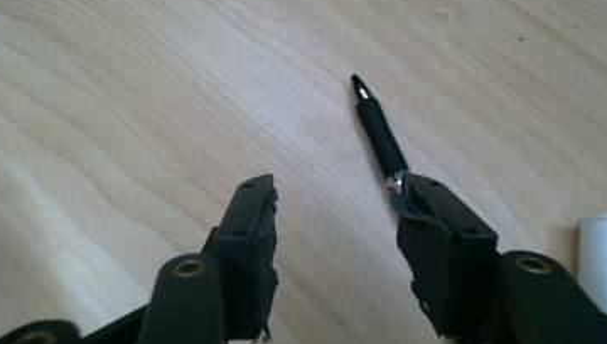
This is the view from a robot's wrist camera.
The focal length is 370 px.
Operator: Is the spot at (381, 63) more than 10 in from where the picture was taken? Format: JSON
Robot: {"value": false}
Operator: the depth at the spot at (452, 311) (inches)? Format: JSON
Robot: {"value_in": 2.9}
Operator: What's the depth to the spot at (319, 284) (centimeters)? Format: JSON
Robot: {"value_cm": 15.2}
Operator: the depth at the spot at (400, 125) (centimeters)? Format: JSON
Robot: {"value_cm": 17.9}
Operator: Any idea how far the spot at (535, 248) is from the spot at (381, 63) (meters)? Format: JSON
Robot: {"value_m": 0.114}
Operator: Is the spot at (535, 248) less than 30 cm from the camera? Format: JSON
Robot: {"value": true}
